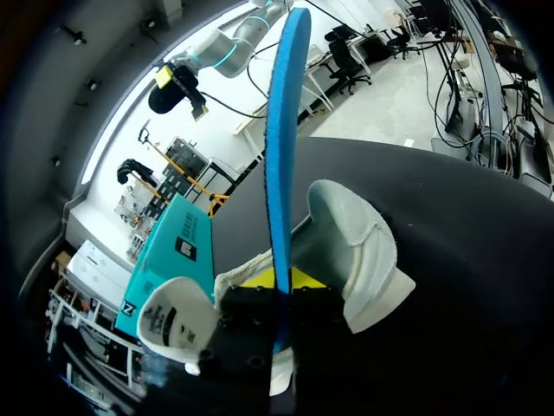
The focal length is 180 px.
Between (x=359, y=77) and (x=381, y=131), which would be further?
(x=359, y=77)

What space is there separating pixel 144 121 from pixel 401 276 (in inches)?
133.90

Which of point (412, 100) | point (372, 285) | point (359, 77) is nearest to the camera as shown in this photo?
point (372, 285)

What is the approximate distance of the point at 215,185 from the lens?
296.2 cm

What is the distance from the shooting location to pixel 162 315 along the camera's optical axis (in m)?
0.09

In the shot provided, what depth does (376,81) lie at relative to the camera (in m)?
2.21

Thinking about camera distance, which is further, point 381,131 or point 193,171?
point 193,171

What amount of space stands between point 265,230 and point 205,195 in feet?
9.65

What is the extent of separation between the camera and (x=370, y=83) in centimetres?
227.7

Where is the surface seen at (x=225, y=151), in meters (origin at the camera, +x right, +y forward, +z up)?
(-0.951, 2.822, 0.840)

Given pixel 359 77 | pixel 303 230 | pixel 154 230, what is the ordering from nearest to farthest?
pixel 303 230
pixel 154 230
pixel 359 77

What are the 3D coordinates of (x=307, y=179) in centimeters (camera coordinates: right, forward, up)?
(4.7, 34.9, 4.3)

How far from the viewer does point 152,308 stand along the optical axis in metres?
0.08

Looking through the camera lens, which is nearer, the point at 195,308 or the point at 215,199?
the point at 195,308

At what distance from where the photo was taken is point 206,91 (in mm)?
2359

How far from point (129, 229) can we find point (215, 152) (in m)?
2.26

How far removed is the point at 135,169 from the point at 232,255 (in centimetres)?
243.7

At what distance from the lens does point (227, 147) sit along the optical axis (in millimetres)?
2817

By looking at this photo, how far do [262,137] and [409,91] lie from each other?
94.26 inches

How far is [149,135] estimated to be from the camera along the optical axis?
5.615 feet

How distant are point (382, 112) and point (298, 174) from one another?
1.91 meters

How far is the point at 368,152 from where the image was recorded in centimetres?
27.4

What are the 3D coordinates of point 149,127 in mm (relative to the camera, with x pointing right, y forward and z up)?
(-2185, 2196, 1213)
